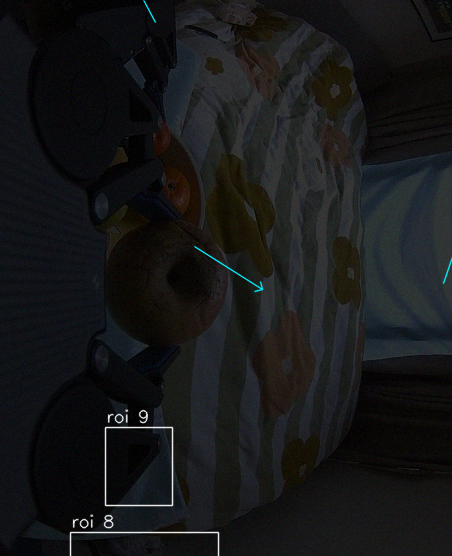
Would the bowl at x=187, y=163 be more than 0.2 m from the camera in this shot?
Yes

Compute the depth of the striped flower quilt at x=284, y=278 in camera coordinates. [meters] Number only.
0.691

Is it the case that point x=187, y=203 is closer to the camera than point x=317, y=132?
Yes

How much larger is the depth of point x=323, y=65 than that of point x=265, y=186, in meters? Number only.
0.125

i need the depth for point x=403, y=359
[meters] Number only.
1.025

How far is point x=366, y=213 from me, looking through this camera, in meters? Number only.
1.342

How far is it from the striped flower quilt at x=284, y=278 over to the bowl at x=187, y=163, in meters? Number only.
0.489

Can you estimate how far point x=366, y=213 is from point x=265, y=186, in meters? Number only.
0.954

